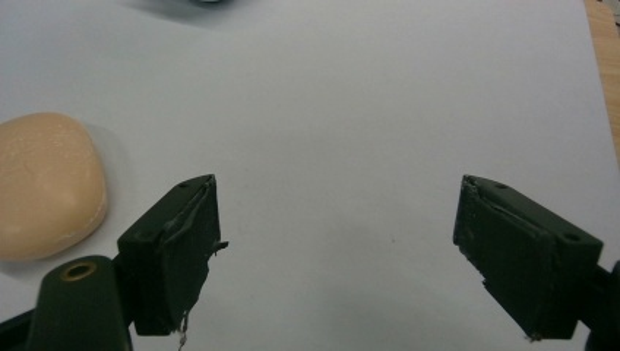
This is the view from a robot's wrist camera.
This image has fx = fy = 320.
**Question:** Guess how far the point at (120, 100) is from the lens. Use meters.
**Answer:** Its depth is about 0.221 m.

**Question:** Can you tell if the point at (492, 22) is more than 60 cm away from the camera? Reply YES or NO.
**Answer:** NO

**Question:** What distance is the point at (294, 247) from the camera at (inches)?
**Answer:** That's 6.3 in.

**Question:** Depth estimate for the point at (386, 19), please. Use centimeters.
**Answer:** Roughly 29.1 cm.

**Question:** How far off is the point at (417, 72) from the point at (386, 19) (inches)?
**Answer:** 3.1 in or so.

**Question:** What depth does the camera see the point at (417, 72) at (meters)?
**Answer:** About 0.244 m.

